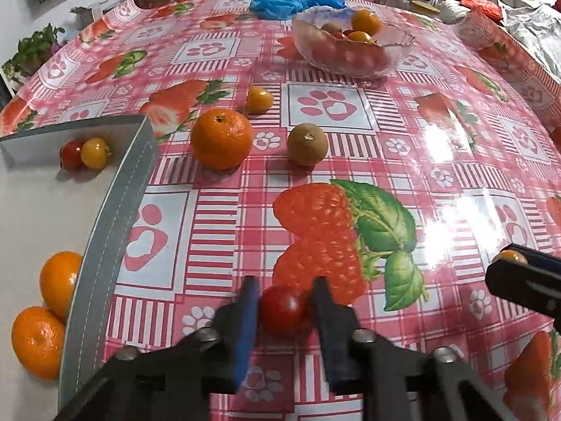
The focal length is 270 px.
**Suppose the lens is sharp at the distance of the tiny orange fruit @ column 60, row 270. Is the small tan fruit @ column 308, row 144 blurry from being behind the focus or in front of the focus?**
behind the focus

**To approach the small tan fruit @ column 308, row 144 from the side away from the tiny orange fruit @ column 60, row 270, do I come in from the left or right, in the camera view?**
right

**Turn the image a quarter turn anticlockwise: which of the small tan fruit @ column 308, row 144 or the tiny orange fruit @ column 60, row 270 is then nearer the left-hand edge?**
the small tan fruit

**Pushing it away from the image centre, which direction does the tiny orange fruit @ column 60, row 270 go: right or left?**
left

